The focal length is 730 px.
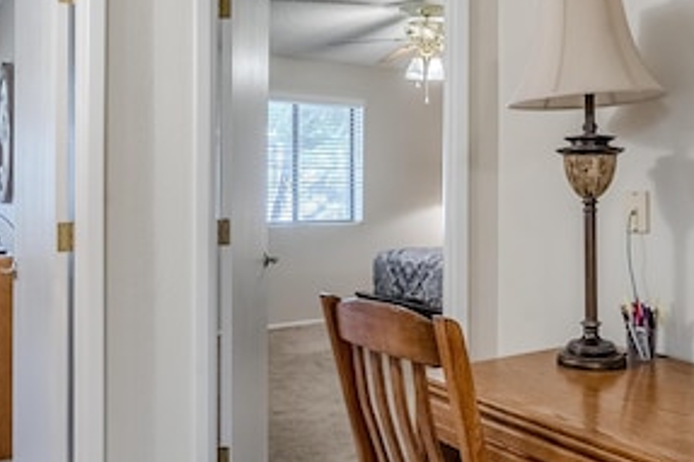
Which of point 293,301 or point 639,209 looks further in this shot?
point 293,301

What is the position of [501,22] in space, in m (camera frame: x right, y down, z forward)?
(0.53, -0.71, 2.43)

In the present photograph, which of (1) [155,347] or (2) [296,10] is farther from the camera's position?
(2) [296,10]

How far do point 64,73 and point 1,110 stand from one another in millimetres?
1704

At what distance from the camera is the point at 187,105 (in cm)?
232

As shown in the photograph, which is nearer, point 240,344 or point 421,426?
point 421,426

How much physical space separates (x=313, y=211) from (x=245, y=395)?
3871 mm

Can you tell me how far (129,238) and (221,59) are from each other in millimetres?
632

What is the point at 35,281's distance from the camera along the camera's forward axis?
8.58ft

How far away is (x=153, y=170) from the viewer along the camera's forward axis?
2300 millimetres

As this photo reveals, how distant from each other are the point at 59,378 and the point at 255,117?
3.78 feet

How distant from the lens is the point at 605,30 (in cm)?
167

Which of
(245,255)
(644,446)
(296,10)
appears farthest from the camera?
(296,10)

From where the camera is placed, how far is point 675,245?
1.84 m

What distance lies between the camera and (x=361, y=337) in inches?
53.1

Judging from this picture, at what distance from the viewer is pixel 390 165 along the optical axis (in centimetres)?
678

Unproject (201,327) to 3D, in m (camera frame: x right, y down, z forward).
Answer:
(-0.43, 0.29, 2.35)

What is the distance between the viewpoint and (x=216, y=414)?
7.96ft

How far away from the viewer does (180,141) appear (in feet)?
7.61

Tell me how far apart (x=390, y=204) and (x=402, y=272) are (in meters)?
1.19

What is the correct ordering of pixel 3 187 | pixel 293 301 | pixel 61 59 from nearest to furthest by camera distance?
1. pixel 61 59
2. pixel 3 187
3. pixel 293 301

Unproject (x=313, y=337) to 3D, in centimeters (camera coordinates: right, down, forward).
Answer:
(-23, 82, 589)

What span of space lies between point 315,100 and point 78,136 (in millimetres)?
4223
